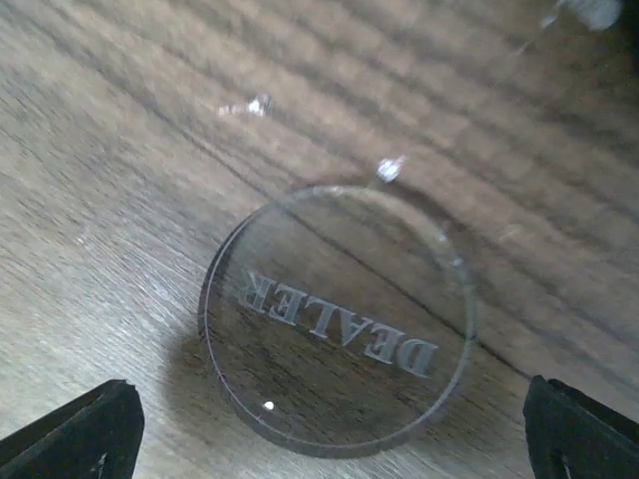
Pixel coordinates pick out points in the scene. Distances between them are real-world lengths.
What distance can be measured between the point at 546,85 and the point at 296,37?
57 mm

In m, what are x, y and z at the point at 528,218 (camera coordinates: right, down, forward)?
(0.048, -0.005, 0.099)

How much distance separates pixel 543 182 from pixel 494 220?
0.55 inches

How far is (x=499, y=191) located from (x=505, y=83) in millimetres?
24

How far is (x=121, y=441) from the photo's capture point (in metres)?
0.09

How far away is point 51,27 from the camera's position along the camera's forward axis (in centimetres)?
10.4

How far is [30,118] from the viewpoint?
106 mm

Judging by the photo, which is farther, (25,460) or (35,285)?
(35,285)

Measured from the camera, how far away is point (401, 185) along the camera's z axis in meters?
0.10

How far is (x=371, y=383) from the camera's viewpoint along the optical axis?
0.10 metres

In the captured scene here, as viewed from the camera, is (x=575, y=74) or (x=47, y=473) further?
(x=575, y=74)

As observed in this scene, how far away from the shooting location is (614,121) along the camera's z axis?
0.10 metres

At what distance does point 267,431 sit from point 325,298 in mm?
37

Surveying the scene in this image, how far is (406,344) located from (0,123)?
111 mm

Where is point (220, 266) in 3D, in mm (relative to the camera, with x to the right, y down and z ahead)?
(-24, 6, 105)

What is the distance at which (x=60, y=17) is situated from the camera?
0.339 ft

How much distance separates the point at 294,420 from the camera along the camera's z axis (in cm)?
10.6

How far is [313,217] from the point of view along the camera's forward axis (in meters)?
0.10

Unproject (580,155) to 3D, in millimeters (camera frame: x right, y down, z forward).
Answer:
(59, -19, 98)

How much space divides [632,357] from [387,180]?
71 mm

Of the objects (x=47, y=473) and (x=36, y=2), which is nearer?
(x=47, y=473)
